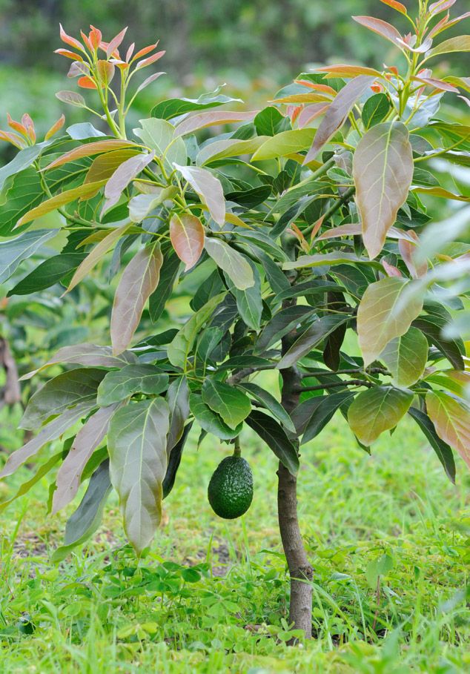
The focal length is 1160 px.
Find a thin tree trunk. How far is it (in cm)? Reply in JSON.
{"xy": [292, 521], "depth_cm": 191.3}
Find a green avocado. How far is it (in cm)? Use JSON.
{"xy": [231, 488], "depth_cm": 182.3}
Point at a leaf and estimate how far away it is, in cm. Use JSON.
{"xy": [138, 466], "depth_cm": 161.5}
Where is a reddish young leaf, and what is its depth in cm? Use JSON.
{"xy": [134, 295], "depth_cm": 164.3}
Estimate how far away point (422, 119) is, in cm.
173.5
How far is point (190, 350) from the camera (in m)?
1.788
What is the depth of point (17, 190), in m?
1.798
